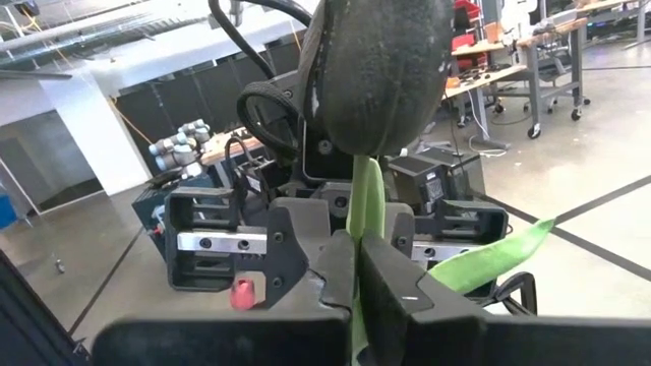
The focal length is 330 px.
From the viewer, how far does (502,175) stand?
9.451ft

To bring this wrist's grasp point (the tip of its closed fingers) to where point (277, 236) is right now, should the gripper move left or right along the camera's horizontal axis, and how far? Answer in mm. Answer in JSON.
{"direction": "left", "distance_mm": 34}

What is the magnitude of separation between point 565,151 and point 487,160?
0.63 m

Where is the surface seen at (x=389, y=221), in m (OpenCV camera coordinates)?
(0.029, 0.017, 0.155)

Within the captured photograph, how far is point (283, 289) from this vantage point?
0.16 m

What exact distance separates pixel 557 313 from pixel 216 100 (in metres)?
4.05

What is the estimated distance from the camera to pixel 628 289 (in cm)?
154.7

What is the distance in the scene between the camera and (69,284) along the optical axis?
3.47 m

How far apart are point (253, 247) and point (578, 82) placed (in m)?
4.30

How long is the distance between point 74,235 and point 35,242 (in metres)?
0.76

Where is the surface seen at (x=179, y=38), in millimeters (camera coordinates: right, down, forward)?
(-2065, -2062, 4584)

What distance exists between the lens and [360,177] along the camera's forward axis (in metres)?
0.11

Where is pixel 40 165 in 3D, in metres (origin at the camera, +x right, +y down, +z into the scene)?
(-4.187, -0.292, 4.762)

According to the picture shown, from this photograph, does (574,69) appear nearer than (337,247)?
No

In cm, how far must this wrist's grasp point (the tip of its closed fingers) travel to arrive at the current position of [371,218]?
0.9

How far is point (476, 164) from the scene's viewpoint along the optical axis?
2246mm

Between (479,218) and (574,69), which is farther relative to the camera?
(574,69)

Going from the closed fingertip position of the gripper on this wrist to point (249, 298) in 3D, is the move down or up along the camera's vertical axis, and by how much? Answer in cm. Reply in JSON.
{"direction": "down", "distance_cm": 14.5}

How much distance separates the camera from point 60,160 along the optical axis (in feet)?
15.87

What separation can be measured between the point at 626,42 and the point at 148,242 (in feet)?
24.85

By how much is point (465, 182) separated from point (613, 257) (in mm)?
872

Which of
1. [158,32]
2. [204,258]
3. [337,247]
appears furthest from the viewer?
[158,32]

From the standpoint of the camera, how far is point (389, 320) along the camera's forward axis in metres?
0.07

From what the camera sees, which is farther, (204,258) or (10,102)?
(10,102)

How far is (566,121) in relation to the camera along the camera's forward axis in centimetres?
344.7

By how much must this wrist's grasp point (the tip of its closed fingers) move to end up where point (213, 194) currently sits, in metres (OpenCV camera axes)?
(-0.069, -0.014, 0.060)

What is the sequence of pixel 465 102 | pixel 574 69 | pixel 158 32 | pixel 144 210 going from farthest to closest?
pixel 158 32, pixel 465 102, pixel 574 69, pixel 144 210
